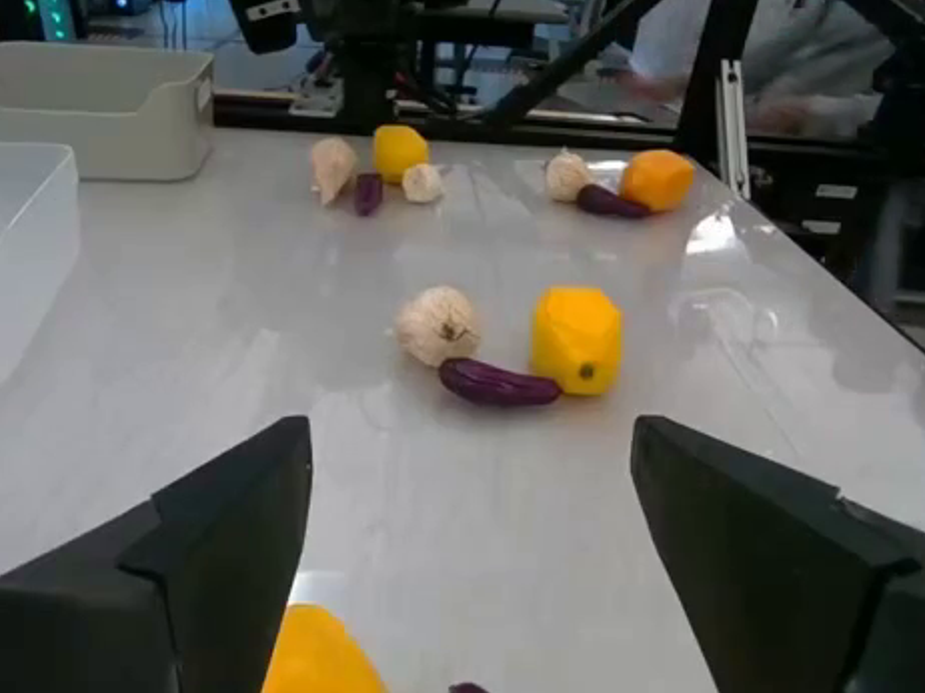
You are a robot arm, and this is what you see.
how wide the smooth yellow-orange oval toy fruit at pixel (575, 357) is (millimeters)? 45 millimeters
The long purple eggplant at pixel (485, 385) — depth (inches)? 12.5 inches
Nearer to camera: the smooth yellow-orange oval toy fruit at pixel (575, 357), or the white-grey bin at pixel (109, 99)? the smooth yellow-orange oval toy fruit
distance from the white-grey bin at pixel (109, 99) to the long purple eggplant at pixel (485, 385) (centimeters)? 51.5 centimeters
